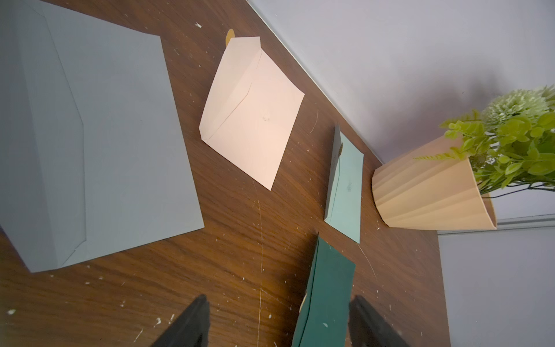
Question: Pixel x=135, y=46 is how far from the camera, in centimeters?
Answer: 21.3 centimeters.

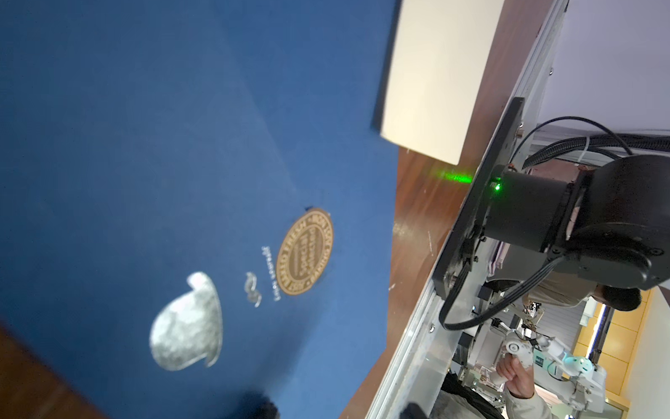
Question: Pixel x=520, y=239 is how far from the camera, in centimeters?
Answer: 27.2 centimeters.

